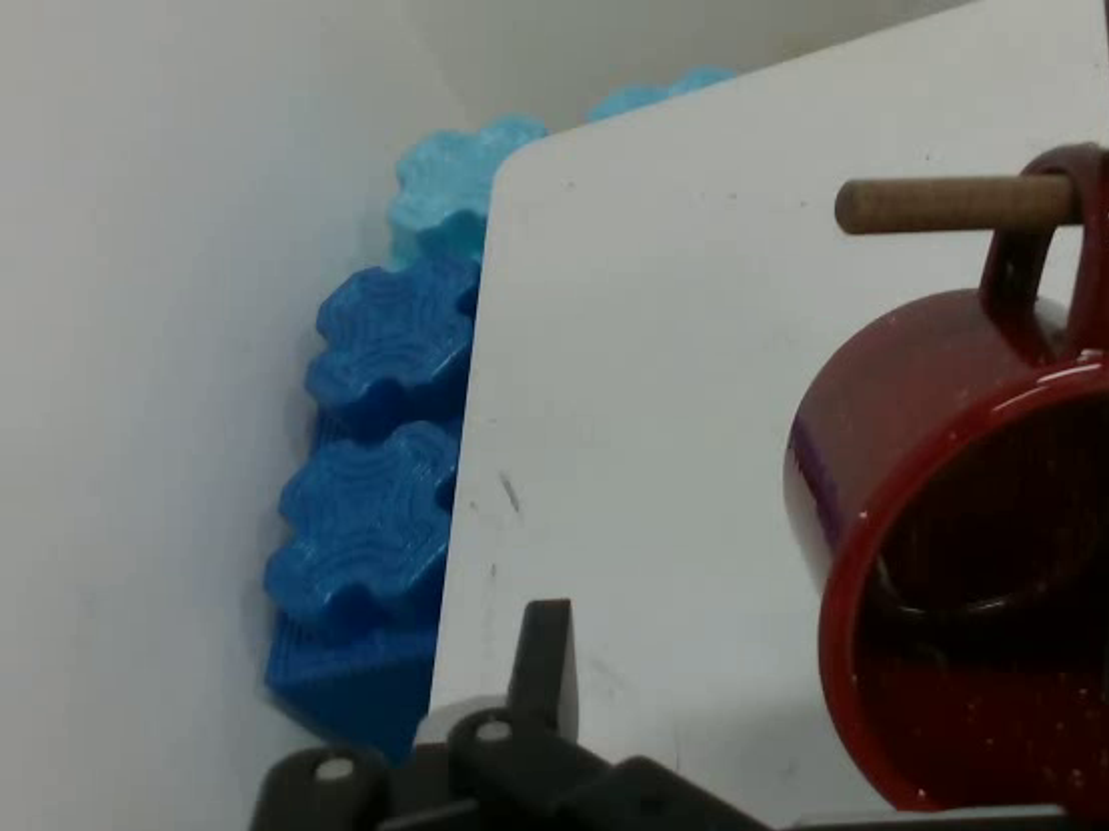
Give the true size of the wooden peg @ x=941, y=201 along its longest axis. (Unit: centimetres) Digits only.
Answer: 4.5
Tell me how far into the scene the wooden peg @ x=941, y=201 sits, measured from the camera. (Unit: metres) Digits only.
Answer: 0.216
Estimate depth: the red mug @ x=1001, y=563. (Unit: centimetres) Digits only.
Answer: 29.4
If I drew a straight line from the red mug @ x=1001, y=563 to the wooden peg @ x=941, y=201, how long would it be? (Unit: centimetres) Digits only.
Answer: 11.0
